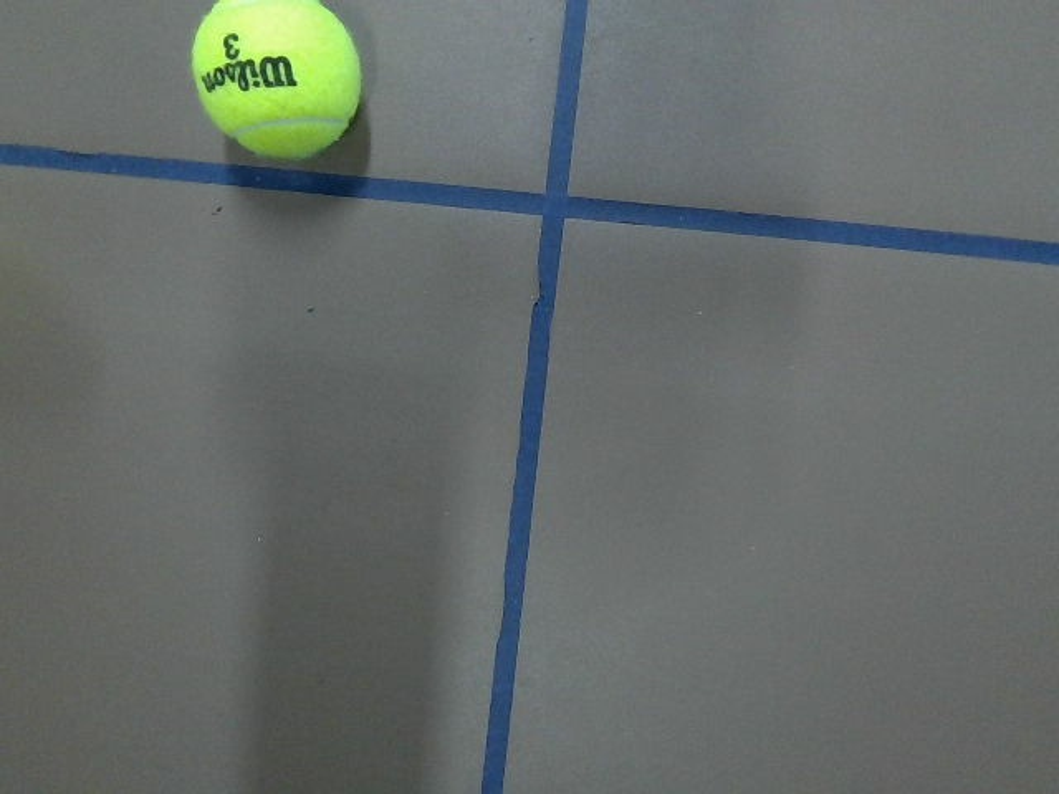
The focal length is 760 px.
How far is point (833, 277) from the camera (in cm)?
35.2
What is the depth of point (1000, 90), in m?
0.35
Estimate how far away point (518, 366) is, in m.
0.36
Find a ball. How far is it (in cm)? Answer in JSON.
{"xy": [273, 62], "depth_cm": 29.7}
